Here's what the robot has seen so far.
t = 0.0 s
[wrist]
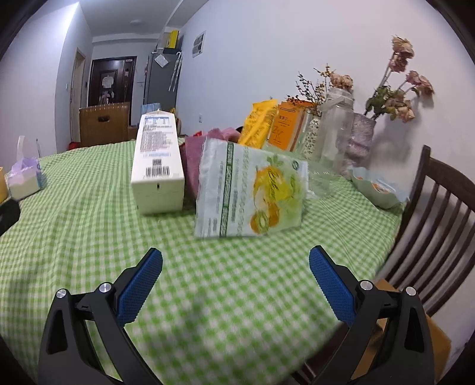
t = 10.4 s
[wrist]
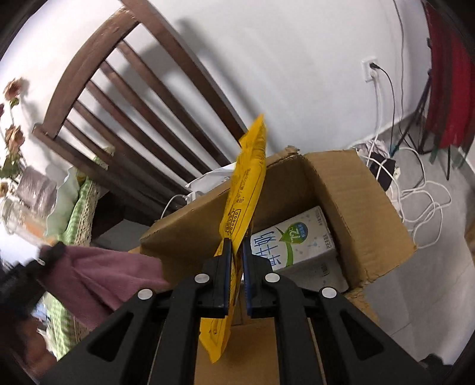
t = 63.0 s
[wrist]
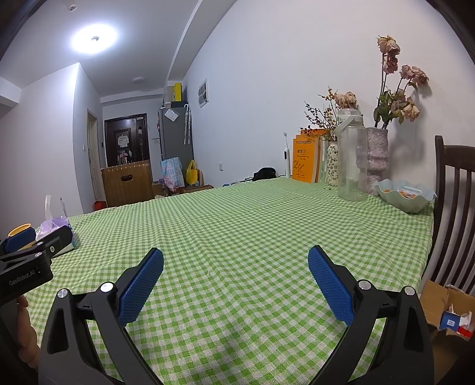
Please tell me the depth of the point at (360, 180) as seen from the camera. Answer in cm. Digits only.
47.4
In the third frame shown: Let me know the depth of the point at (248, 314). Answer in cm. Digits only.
17.0
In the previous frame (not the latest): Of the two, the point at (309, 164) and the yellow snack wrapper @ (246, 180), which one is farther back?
point at (309, 164)
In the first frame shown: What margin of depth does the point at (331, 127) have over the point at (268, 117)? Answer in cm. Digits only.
18.6
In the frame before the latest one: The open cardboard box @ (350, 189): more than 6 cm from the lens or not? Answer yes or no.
Yes.
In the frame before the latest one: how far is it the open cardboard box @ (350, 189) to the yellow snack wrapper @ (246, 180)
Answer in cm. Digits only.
10.6
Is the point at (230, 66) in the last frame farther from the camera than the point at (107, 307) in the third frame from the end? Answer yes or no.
Yes.
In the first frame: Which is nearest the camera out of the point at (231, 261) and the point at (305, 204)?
point at (231, 261)
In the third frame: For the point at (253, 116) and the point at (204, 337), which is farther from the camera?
point at (253, 116)
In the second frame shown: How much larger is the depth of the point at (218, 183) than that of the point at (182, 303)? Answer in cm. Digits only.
39.9
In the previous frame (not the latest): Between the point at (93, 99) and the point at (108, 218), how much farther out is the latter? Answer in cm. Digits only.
23.3
